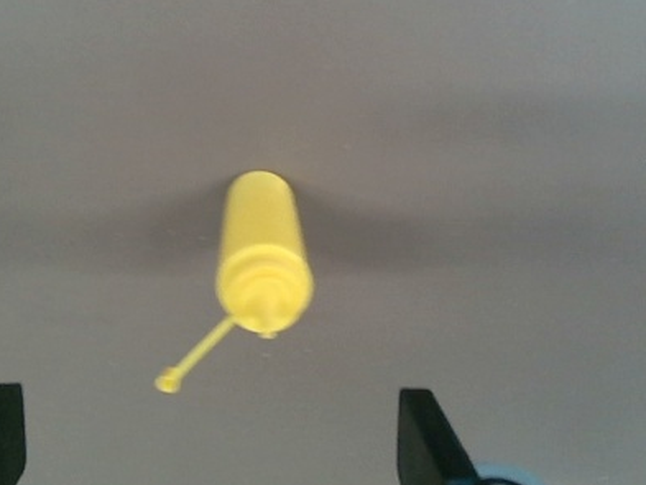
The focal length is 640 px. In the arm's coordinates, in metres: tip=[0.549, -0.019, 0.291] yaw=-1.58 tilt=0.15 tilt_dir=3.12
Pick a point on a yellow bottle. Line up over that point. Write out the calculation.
Yellow bottle: pixel (265, 260)
Where the gripper would land: (239, 145)
Gap right in the picture ≈ 0.015 m
Gap up in the picture ≈ -0.029 m
Picture right, in the arm's axes = (cos(yaw), sin(yaw)) = (cos(-1.58), sin(-1.58)) = (-0.009, -1.000)
Picture up, in the arm's axes = (-sin(yaw), cos(yaw)) = (1.000, -0.009)
Move = gap right × picture right + gap up × picture up = 0.015 × (-0.009, -1.000) + (-0.029) × (1.000, -0.009) = (-0.029, -0.015) m
New position = tip + move = (0.549, -0.019) + (-0.029, -0.015) = (0.520, -0.034) m
Distance to move = √((-0.029)² + (-0.015)²) = 0.033 m
Lined up to begin with (within 0.02 m)? 0.033 ≥ 0.02, so no
